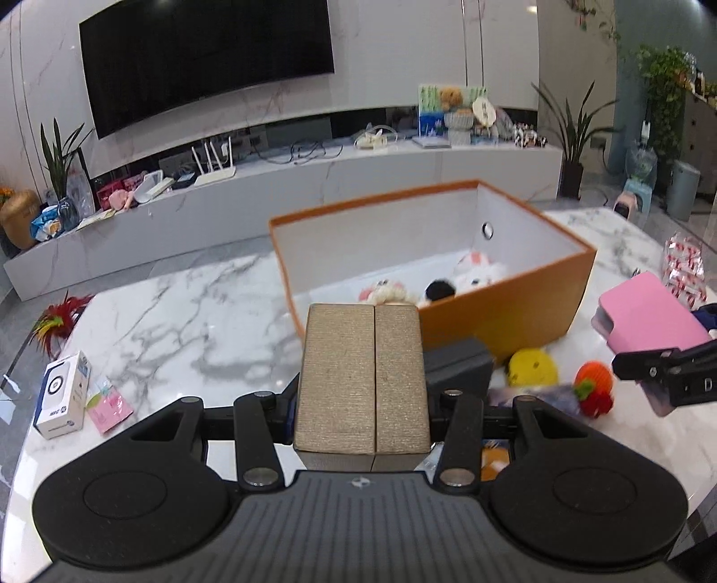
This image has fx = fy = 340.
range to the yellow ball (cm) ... 29.5
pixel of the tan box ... <363, 386>
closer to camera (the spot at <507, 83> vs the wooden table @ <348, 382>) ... not in the image
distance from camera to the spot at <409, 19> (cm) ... 118.5
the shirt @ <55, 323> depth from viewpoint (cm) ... not in the image
